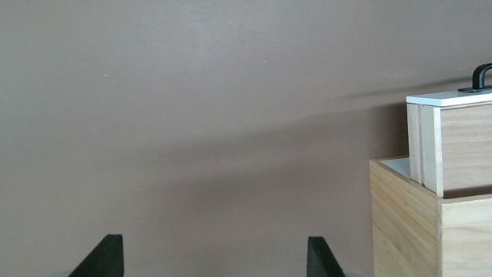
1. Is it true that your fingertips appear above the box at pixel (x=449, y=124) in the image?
No.
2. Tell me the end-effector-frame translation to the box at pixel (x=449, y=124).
Go 315 mm right, 37 mm up and 285 mm forward.
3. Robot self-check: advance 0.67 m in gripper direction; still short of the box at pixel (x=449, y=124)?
No.
